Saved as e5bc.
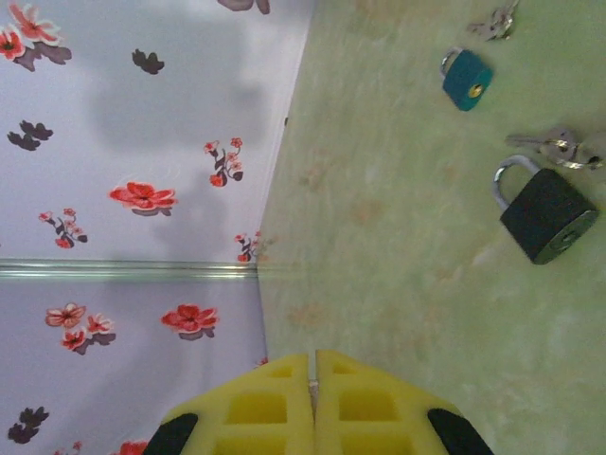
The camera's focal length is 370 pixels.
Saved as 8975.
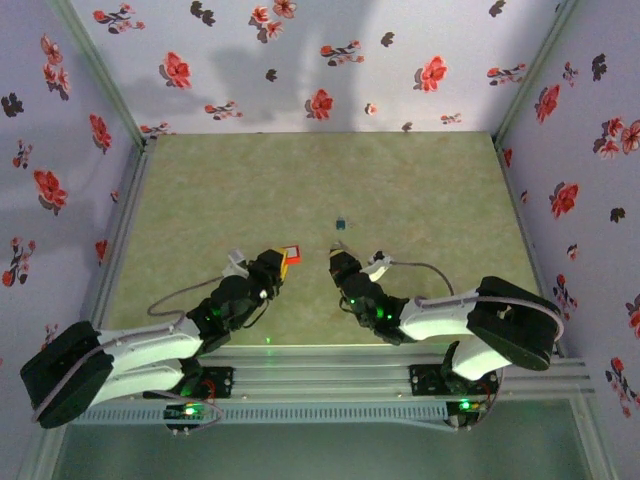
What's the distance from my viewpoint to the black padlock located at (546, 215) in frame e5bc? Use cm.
The distance from the camera to the black padlock located at (546, 215) in frame e5bc is 15.2 cm.
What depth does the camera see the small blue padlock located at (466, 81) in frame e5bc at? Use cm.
Measured from the camera, the small blue padlock located at (466, 81) in frame e5bc is 20.3 cm away.
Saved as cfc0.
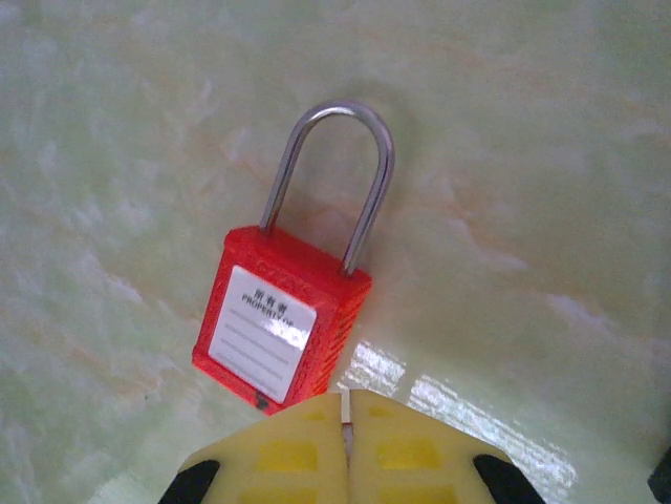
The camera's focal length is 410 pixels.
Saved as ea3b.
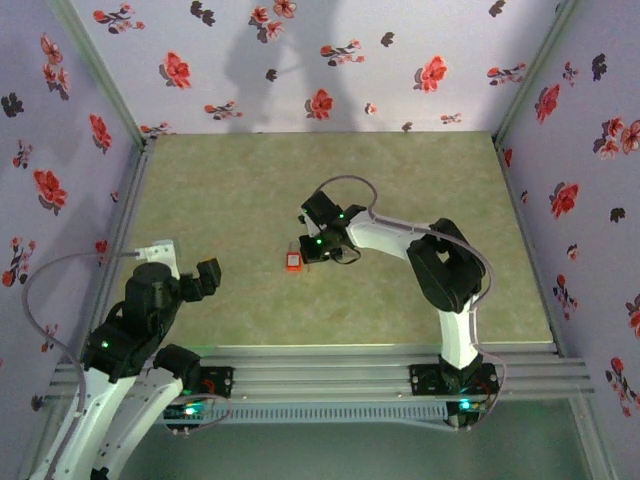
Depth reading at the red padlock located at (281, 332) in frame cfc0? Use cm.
By my estimate, the red padlock located at (281, 332) in frame cfc0 is 10.8 cm from the camera.
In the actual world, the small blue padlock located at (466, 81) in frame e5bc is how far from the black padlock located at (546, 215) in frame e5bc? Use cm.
The segment joining the small blue padlock located at (466, 81) in frame e5bc and the black padlock located at (546, 215) in frame e5bc has a length of 9.3 cm.
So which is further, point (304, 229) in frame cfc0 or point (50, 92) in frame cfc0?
Ranking point (304, 229) in frame cfc0 and point (50, 92) in frame cfc0 by depth, the farther comes out as point (50, 92) in frame cfc0.
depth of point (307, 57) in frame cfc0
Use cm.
Point (307, 57) in frame cfc0 has a depth from the camera of 11.5 cm.
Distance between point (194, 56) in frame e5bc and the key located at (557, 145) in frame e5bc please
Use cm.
Taking depth into account, point (194, 56) in frame e5bc and the key located at (557, 145) in frame e5bc are 50.3 cm apart.
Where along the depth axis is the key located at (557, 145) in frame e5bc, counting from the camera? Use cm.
Seen from the camera, the key located at (557, 145) in frame e5bc lies at a depth of 15.8 cm.
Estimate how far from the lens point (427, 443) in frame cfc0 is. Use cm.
The photo places point (427, 443) in frame cfc0 at a depth of 6.8 cm.
